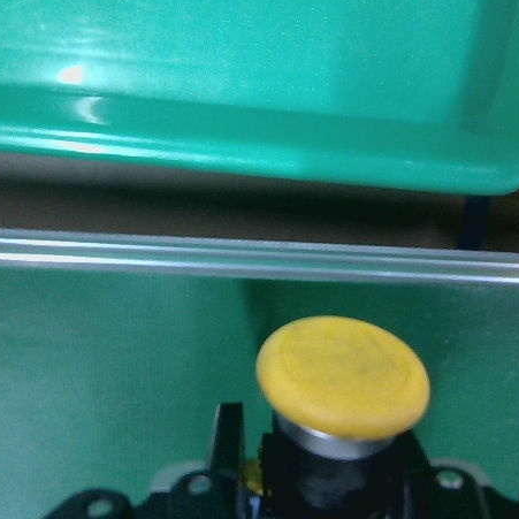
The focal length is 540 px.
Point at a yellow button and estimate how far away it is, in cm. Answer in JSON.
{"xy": [341, 378], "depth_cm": 12.5}
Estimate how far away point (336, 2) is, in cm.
19.2
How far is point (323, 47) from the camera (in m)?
0.196
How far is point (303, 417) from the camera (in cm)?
11.8
